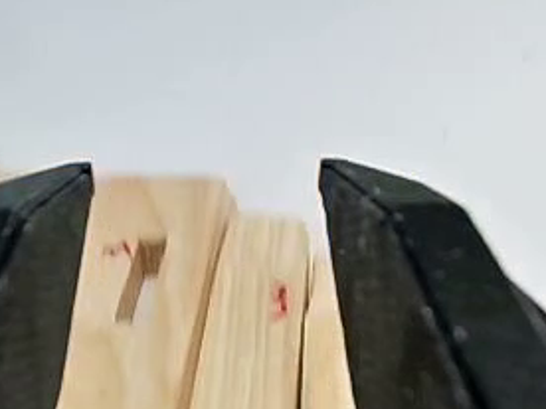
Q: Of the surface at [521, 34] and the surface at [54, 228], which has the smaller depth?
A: The surface at [54, 228].
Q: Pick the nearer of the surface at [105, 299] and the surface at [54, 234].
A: The surface at [54, 234].
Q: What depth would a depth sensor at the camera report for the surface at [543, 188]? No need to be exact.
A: 26 cm.
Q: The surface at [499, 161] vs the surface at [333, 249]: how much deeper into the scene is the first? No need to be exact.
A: 18 cm.
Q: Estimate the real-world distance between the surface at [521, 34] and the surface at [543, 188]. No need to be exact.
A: 10 cm.
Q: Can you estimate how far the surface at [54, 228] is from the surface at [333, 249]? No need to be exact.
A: 4 cm.
